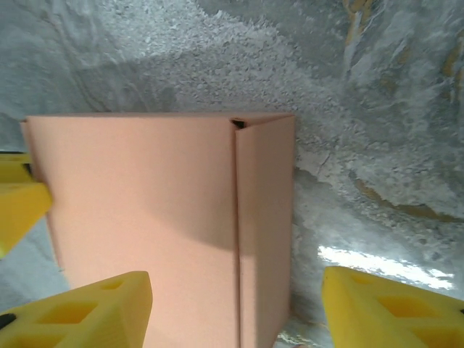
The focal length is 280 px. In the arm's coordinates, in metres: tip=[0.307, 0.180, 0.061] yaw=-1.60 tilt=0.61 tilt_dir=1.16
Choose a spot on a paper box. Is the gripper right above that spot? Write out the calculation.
Paper box: at (179, 197)
Spot straight below the gripper: (251, 267)
Error right in the picture ≈ -0.030 m
Error up in the picture ≈ 0.023 m
Picture right, in the arm's axes = (cos(yaw), sin(yaw)) = (cos(-1.60), sin(-1.60)) = (-0.029, -1.000)
Picture up, in the arm's axes = (-sin(yaw), cos(yaw)) = (1.000, -0.029)
Move = error right × picture right + error up × picture up = -0.030 × (-0.029, -1.000) + 0.023 × (1.000, -0.029) = (0.024, 0.029) m
New position = tip + move = (0.307, 0.180) + (0.024, 0.029) = (0.331, 0.209) m
Distance to move = √(0.024² + 0.029²) = 0.038 m
Lined up (within 0.02 m)? 0.038 ≥ 0.02, so no
